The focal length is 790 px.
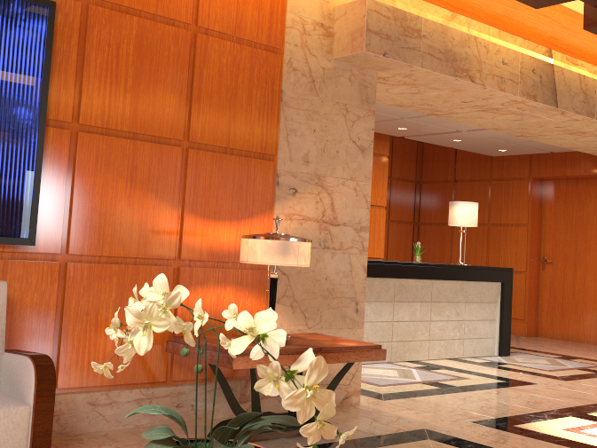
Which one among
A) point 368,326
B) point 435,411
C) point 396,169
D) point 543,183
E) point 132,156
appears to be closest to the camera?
point 132,156

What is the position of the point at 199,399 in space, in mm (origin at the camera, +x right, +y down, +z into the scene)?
(-682, 1201, 5436)

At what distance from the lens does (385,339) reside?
896 cm

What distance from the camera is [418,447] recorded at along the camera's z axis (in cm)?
507

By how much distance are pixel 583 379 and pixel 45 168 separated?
254 inches

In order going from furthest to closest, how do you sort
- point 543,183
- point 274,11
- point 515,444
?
point 543,183 > point 274,11 > point 515,444

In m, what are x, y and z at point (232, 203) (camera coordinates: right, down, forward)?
(-0.46, -0.14, 5.54)

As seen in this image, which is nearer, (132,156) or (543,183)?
(132,156)

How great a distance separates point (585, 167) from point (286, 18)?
8.22 m

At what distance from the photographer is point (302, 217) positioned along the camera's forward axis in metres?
6.02

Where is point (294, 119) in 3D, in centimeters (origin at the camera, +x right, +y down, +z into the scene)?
(-3, -80, 595)

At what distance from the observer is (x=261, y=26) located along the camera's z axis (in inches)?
224

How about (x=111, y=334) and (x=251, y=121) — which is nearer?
(x=111, y=334)

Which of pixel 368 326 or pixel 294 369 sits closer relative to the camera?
pixel 294 369

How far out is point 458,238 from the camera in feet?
47.4

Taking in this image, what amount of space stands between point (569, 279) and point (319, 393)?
12.2m

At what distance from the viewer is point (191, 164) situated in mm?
5306

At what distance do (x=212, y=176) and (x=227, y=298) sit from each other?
2.83ft

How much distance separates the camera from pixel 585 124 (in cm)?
845

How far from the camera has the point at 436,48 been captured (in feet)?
21.3

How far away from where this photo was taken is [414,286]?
928cm

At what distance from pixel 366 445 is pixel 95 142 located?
255 centimetres

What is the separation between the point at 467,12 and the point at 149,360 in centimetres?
440
